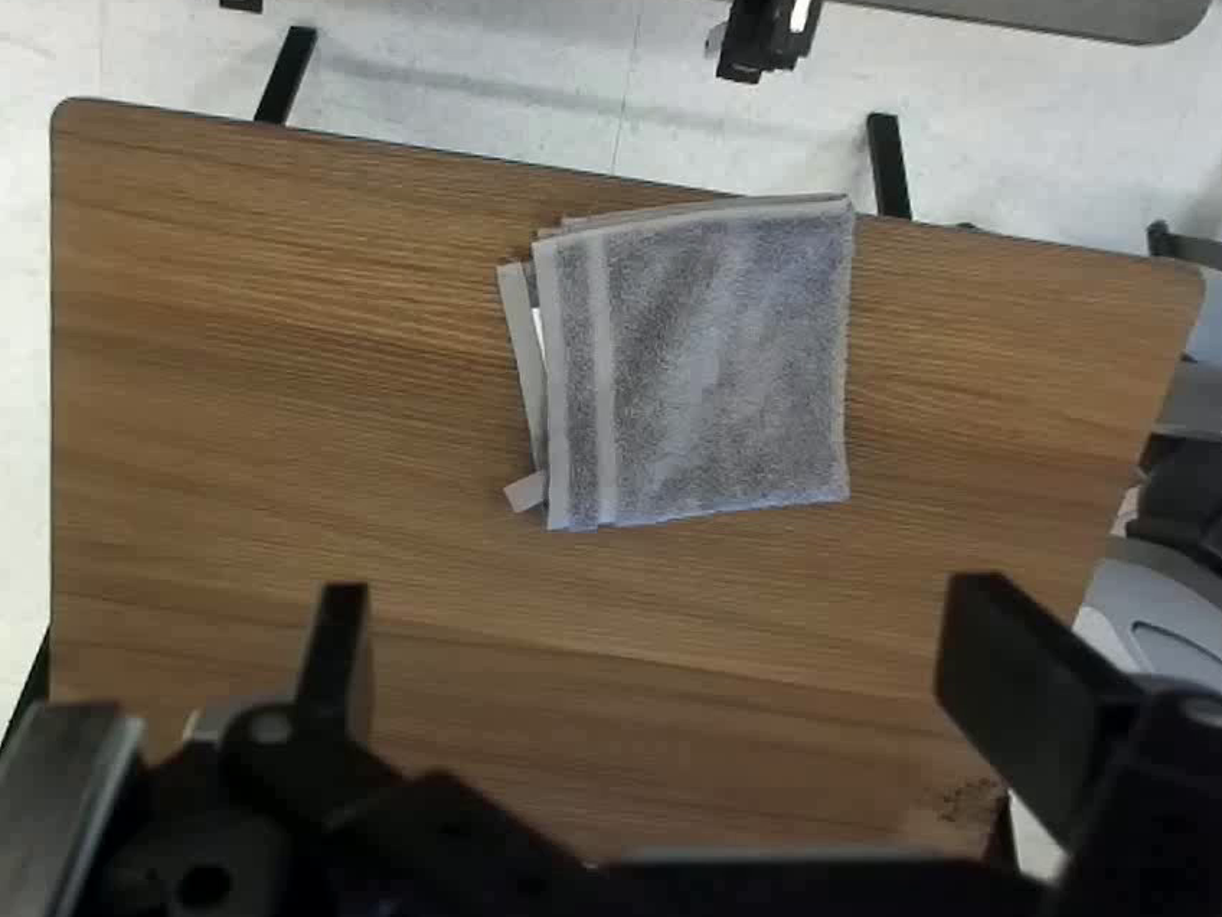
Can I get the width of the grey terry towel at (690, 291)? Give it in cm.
16.3 cm

